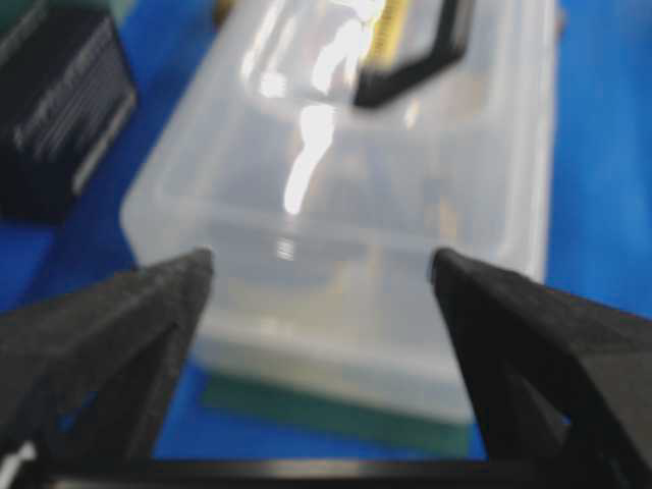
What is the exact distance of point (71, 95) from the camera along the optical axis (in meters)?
0.418

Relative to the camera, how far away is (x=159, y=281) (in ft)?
0.429

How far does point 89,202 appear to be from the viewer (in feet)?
1.461

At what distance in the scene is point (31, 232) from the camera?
0.429 m

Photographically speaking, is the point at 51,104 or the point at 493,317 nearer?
the point at 493,317

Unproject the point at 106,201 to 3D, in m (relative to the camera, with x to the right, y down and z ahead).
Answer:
(-0.143, -0.027, 0.446)

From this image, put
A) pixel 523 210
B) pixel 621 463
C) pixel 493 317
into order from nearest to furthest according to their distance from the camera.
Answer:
pixel 621 463 < pixel 493 317 < pixel 523 210

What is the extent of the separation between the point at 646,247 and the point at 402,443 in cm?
20.9

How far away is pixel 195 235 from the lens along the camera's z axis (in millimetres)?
348

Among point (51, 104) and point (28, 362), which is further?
point (51, 104)

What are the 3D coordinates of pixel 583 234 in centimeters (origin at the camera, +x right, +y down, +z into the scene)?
(17.5, -0.4, 42.2)

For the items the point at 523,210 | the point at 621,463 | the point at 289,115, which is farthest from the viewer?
the point at 289,115

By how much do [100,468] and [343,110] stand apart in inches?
16.33

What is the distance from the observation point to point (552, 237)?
42.2cm

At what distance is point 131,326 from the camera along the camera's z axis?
0.377 ft

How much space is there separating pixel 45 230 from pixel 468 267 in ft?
1.176

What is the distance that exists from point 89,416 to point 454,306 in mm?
81

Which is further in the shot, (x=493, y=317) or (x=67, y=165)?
(x=67, y=165)

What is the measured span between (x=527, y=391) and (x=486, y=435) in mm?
12

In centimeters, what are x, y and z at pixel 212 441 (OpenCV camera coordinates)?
(-5.4, 10.7, 34.5)

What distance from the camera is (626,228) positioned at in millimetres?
424

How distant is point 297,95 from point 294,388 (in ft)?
0.736

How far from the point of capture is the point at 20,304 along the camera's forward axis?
396 mm
